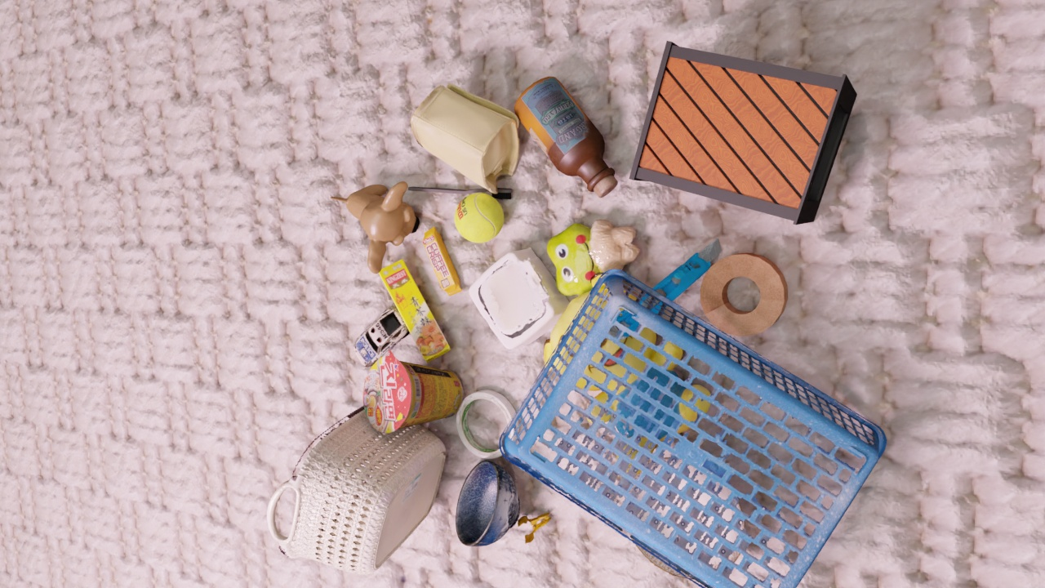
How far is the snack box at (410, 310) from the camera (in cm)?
106.6
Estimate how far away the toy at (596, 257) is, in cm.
92.9
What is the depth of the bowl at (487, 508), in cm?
102.1
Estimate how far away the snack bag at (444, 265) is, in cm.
105.0
